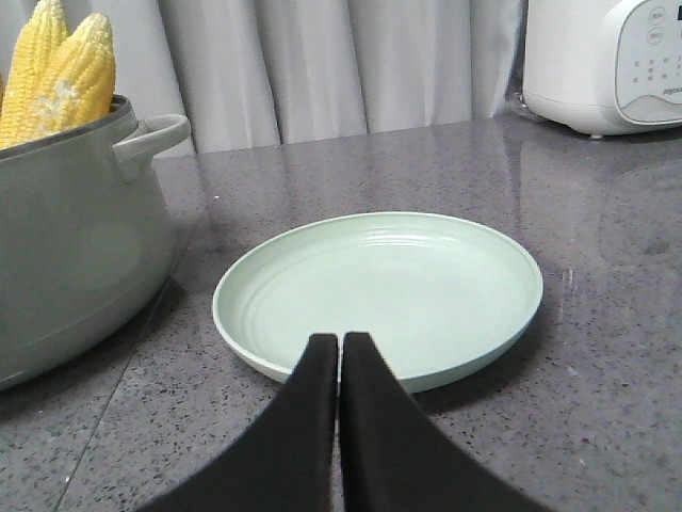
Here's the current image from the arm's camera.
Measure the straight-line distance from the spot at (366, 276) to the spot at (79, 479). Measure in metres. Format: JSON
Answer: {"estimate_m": 0.205}
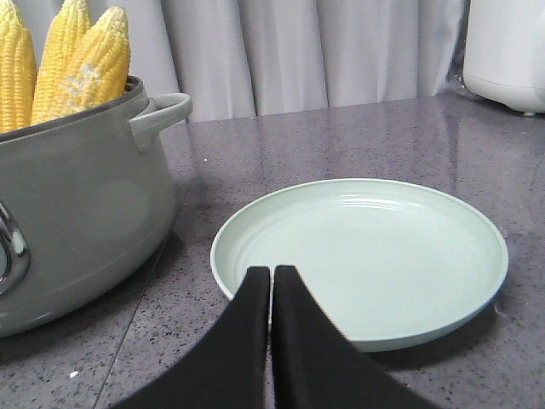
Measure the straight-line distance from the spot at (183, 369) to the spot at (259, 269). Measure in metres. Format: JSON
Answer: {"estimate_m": 0.047}
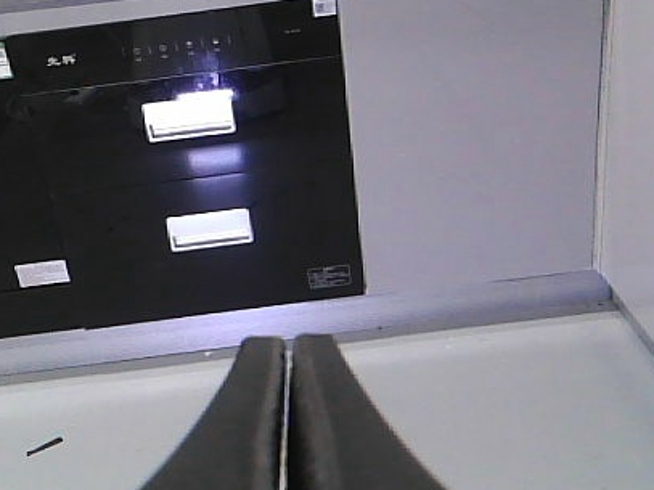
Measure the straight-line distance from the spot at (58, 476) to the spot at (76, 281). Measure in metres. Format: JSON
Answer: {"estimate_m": 0.375}
